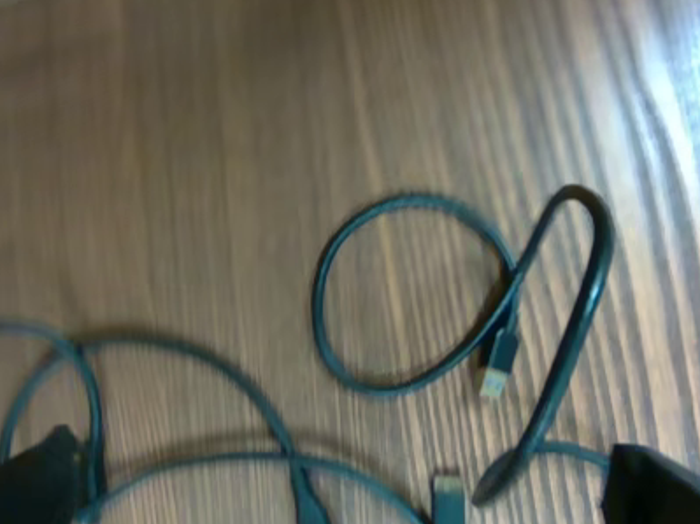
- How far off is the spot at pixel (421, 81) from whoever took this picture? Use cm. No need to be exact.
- Around 28 cm.
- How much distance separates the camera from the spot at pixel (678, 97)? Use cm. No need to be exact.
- Approximately 26 cm.
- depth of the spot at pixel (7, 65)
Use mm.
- It's about 317 mm away.
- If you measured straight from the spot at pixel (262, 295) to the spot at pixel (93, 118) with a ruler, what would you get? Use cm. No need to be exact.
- Around 14 cm.
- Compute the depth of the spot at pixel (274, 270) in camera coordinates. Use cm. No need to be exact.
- About 28 cm.
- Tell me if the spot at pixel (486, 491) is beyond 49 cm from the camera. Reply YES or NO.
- NO
